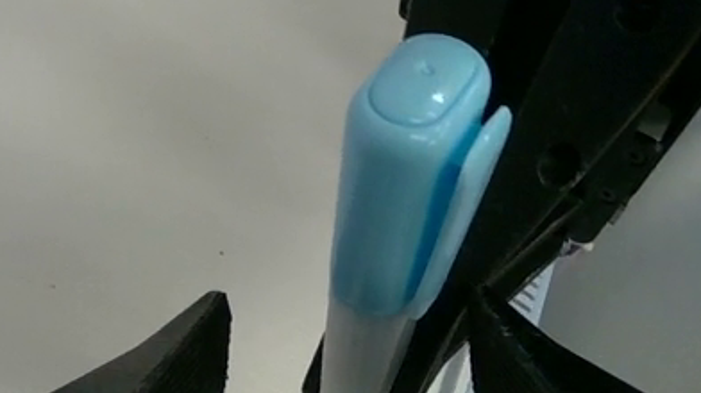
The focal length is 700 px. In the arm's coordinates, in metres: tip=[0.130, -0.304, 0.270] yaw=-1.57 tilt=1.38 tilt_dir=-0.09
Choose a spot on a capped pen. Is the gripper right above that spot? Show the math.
Capped pen: pixel (405, 197)
Going straight down, the gripper lands at: (343, 304)
Offset right in the picture ≈ -0.018 m, after correcting for the viewing angle (in raw pixels, the point is right of the landing spot)
Offset up in the picture ≈ -0.008 m, after correcting for the viewing angle (in raw pixels, the point is above the landing spot)
Picture right, in the arm's axes = (cos(yaw), sin(yaw)) = (cos(-1.57), sin(-1.57)) = (0.001, -1.000)
Picture up, in the arm's axes = (-sin(yaw), cos(yaw)) = (1.000, 0.001)
Move = offset right * picture right + offset up * picture up = -0.018 * (0.001, -1.000) + (-0.008) * (1.000, 0.001) = (-0.008, 0.018) m
Goal = tip + move = (0.130, -0.304) + (-0.008, 0.018) = (0.122, -0.286) m
Length of the move = sqrt((-0.008)^2 + 0.018^2) = 0.01970 m
Lined up (within 0.02 m)? 0.01970 < 0.02, so yes
